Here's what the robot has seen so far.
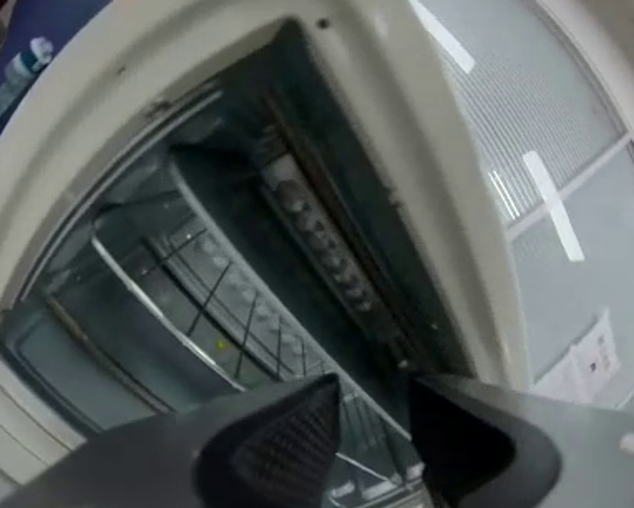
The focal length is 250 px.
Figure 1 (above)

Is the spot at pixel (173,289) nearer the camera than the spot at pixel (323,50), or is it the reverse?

spot at pixel (323,50)

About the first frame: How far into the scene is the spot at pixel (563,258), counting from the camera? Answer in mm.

592

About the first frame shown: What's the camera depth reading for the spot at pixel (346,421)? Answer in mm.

284

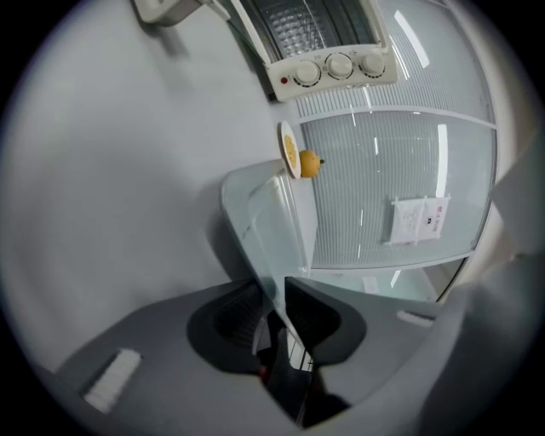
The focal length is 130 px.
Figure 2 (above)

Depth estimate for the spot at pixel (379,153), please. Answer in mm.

532

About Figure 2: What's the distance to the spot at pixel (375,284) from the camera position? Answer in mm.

1348

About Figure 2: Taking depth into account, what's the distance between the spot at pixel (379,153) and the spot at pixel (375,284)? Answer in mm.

1705

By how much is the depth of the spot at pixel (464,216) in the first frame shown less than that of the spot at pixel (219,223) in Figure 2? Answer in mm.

39

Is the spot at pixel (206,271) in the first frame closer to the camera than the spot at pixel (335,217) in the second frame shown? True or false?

True.

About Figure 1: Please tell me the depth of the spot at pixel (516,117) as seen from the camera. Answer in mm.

610

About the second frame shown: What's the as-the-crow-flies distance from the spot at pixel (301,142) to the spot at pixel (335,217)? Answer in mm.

504

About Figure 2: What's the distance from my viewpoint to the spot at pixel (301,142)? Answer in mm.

520

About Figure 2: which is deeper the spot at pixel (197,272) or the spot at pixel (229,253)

spot at pixel (229,253)

